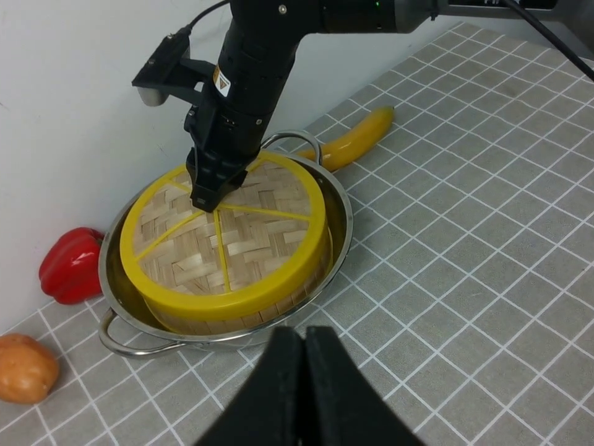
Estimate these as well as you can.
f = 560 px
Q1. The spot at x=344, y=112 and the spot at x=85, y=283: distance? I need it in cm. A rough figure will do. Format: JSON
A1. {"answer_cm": 44}

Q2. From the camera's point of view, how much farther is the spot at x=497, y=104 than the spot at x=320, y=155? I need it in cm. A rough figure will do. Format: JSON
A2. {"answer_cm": 13}

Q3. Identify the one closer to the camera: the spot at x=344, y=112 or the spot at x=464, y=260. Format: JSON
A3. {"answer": "spot at x=464, y=260"}

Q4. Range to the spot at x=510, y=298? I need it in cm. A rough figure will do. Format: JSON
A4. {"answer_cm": 57}

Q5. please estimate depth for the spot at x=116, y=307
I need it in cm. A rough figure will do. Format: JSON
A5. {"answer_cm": 56}

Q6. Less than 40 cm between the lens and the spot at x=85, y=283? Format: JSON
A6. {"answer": false}

